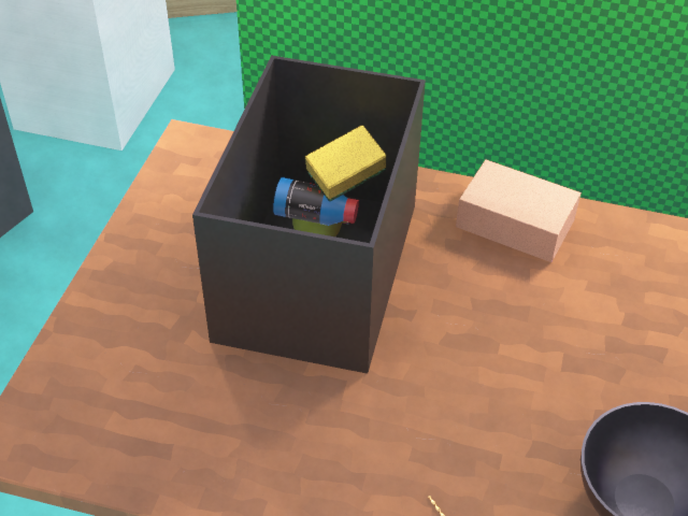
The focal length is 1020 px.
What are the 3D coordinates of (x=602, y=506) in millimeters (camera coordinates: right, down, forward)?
(264, 254, 1037)

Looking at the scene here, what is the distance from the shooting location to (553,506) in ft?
3.657

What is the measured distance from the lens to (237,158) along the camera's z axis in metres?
1.219

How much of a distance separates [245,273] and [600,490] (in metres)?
0.461

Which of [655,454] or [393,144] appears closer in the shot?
[655,454]

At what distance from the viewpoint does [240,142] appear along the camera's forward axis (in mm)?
1220

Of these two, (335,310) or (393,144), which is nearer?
(335,310)

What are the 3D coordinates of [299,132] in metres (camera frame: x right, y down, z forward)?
(-0.060, -0.169, 1.383)

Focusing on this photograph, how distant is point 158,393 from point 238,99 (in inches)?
72.15

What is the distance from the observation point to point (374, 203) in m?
1.436

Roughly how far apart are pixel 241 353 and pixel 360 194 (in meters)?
0.312

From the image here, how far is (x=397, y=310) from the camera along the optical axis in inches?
51.43

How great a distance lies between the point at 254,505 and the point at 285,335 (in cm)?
20.8

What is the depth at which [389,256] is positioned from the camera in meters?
1.239

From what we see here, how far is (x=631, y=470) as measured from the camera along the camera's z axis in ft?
3.742

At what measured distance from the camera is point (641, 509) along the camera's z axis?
110.9 cm

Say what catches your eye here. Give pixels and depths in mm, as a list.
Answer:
- box (517, 210): 1358 mm
- bottle (312, 203): 1283 mm
- sponge (345, 162): 1264 mm

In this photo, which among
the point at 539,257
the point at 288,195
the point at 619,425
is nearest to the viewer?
the point at 619,425
